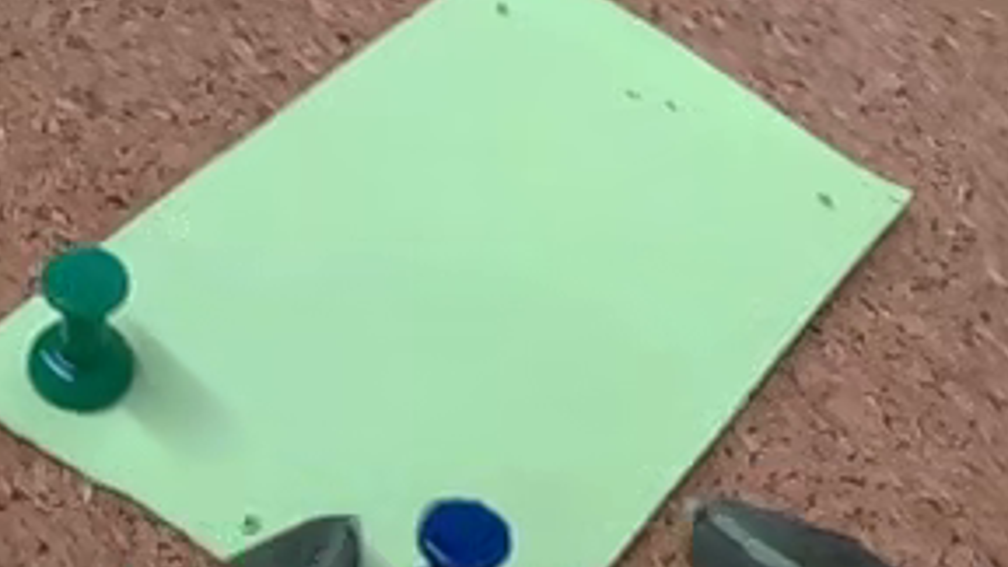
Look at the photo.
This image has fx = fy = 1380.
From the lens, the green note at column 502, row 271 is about 126 millimetres away.
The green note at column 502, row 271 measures 52 millimetres across.
